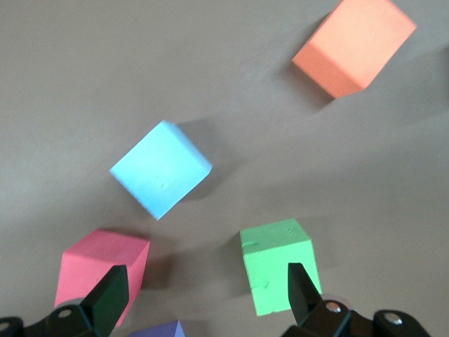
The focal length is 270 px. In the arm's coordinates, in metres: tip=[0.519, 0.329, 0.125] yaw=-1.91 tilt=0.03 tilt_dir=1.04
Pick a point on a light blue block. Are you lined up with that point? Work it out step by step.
Light blue block: at (164, 166)
Going straight down, the gripper lands at: (218, 212)
Offset right in the image ≈ -0.042 m
Offset up in the image ≈ 0.055 m
Image right, in the arm's axes = (cos(yaw), sin(yaw)) = (cos(-1.91), sin(-1.91)) = (-0.333, -0.943)
Image up, in the arm's axes = (-sin(yaw), cos(yaw)) = (0.943, -0.333)
Move = offset right · image right + offset up · image up = -0.042 · (-0.333, -0.943) + 0.055 · (0.943, -0.333) = (0.066, 0.021) m
New position = tip + move = (0.519, 0.329) + (0.066, 0.021) = (0.585, 0.350) m
Length of the move = √(0.066² + 0.021²) = 0.069 m
Lined up (within 0.02 m)? 0.069 ≥ 0.02, so no
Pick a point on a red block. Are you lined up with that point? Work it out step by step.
Red block: at (88, 260)
Going straight down, the gripper lands at: (218, 212)
Offset right in the image ≈ -0.112 m
Offset up in the image ≈ -0.026 m
Image right, in the arm's axes = (cos(yaw), sin(yaw)) = (cos(-1.91), sin(-1.91)) = (-0.333, -0.943)
Image up, in the arm's axes = (-sin(yaw), cos(yaw)) = (0.943, -0.333)
Move = offset right · image right + offset up · image up = -0.112 · (-0.333, -0.943) + (-0.026) · (0.943, -0.333) = (0.013, 0.114) m
New position = tip + move = (0.519, 0.329) + (0.013, 0.114) = (0.532, 0.443) m
Length of the move = √(0.013² + 0.114²) = 0.115 m
Lined up (within 0.02 m)? 0.115 ≥ 0.02, so no
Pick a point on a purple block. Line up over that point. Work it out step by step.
Purple block: at (170, 326)
Going straight down, the gripper lands at: (218, 212)
Offset right in the image ≈ -0.054 m
Offset up in the image ≈ -0.128 m
Image right, in the arm's axes = (cos(yaw), sin(yaw)) = (cos(-1.91), sin(-1.91)) = (-0.333, -0.943)
Image up, in the arm's axes = (-sin(yaw), cos(yaw)) = (0.943, -0.333)
Move = offset right · image right + offset up · image up = -0.054 · (-0.333, -0.943) + (-0.128) · (0.943, -0.333) = (-0.103, 0.094) m
New position = tip + move = (0.519, 0.329) + (-0.103, 0.094) = (0.416, 0.423) m
Length of the move = √((-0.103)² + 0.094²) = 0.139 m
Lined up already (within 0.02 m)? 0.139 ≥ 0.02, so no
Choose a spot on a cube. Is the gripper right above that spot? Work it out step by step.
Cube: at (359, 36)
Going straight down, the gripper lands at: (218, 212)
Offset right in the image ≈ 0.117 m
Offset up in the image ≈ 0.158 m
Image right, in the arm's axes = (cos(yaw), sin(yaw)) = (cos(-1.91), sin(-1.91)) = (-0.333, -0.943)
Image up, in the arm's axes = (-sin(yaw), cos(yaw)) = (0.943, -0.333)
Move = offset right · image right + offset up · image up = 0.117 · (-0.333, -0.943) + 0.158 · (0.943, -0.333) = (0.110, -0.163) m
New position = tip + move = (0.519, 0.329) + (0.110, -0.163) = (0.629, 0.166) m
Length of the move = √(0.110² + (-0.163)²) = 0.197 m
Lined up (within 0.02 m)? 0.197 ≥ 0.02, so no
